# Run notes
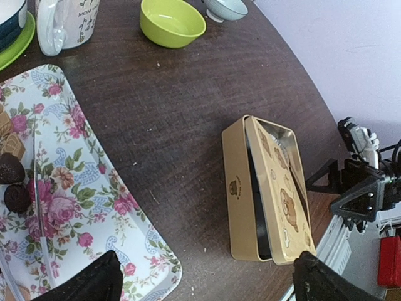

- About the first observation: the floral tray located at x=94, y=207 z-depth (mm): 189
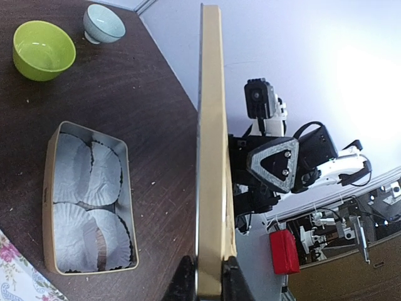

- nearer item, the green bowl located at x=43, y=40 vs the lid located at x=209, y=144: lid
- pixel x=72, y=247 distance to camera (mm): 215
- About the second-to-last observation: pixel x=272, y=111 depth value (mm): 403
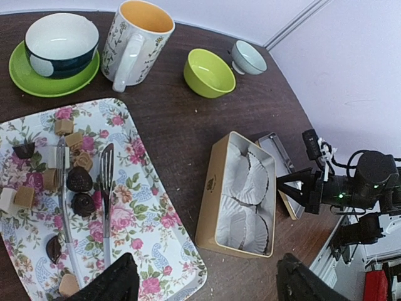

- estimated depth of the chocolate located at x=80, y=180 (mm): 210
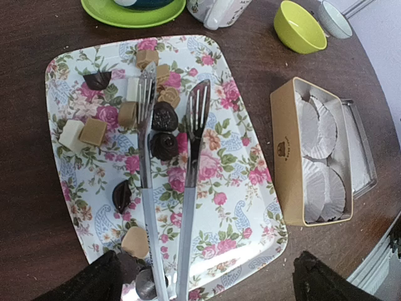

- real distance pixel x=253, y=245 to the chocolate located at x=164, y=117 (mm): 175
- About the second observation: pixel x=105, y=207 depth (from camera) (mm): 277
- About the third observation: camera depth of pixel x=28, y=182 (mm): 187
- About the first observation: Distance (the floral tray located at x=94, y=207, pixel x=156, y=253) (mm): 81
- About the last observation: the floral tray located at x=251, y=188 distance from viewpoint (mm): 244
